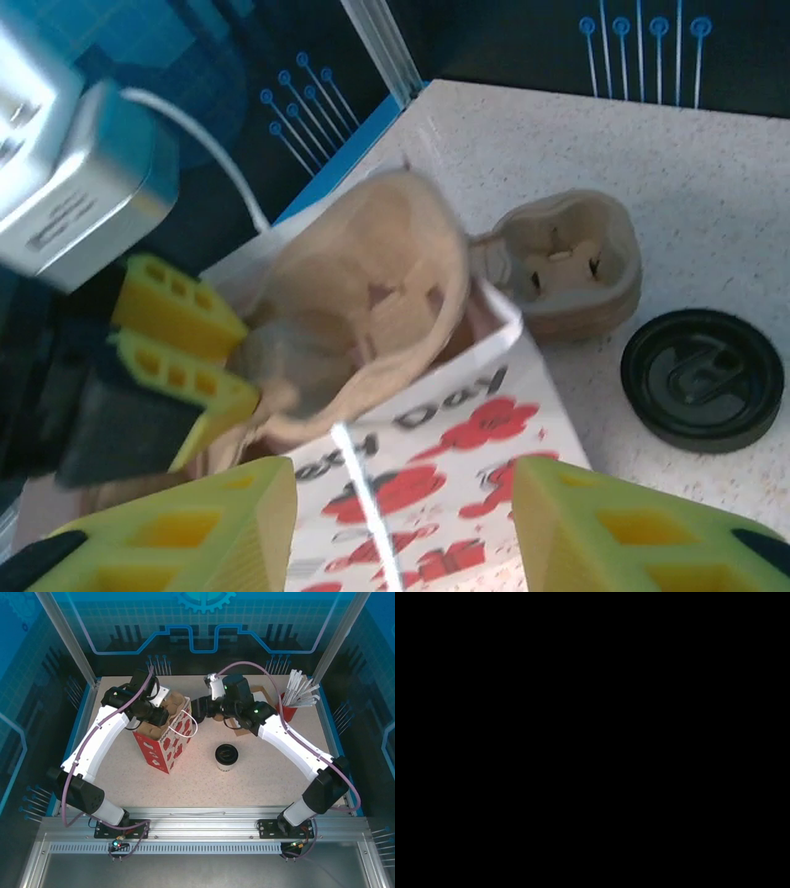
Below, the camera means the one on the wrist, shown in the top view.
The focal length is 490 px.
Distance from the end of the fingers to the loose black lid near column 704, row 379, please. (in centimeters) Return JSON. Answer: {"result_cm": 30.2}
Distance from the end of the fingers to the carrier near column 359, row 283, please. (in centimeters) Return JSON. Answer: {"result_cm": 14.3}
